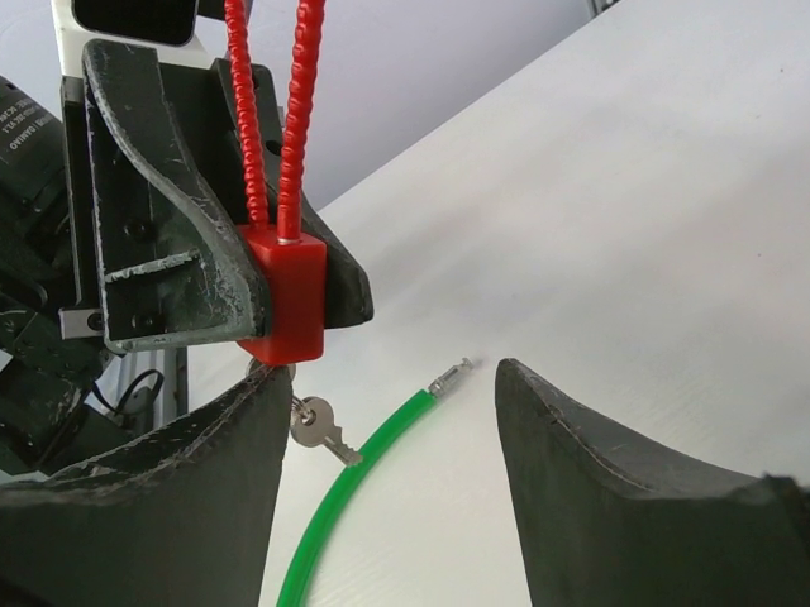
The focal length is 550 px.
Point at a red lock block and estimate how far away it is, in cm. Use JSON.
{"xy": [289, 262], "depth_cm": 12.9}
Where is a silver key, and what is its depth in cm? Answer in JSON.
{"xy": [315, 430], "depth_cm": 15.9}
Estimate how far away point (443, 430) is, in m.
0.344
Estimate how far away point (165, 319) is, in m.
0.172
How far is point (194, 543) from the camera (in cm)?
8.0
